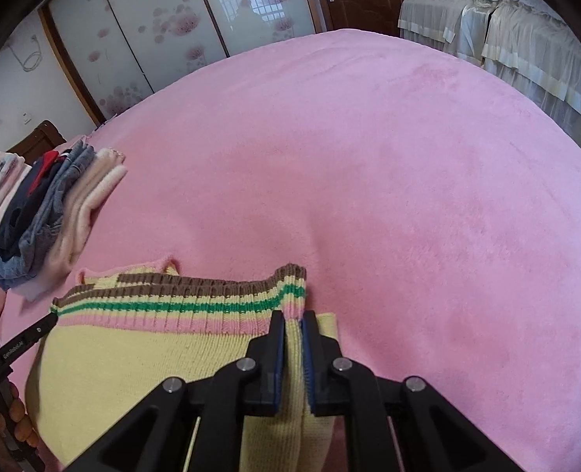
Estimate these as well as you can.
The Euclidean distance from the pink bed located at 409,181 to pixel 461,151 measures 7.3 centimetres.
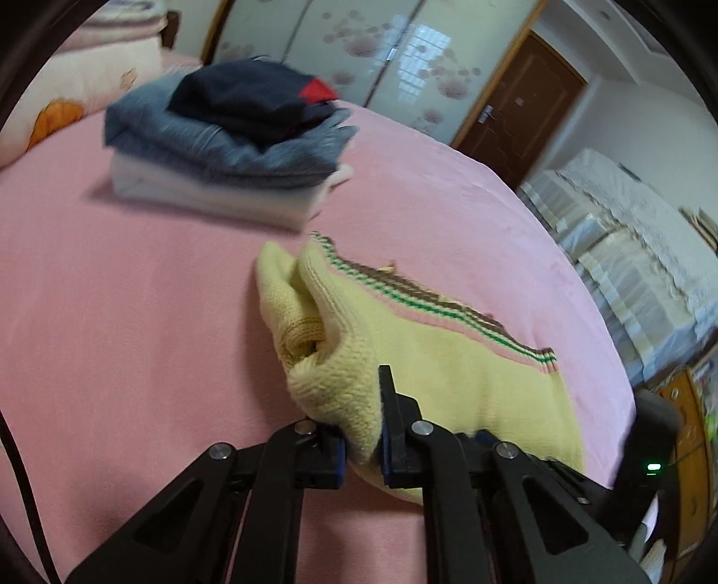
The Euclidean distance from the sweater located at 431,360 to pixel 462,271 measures 19.3 centimetres.
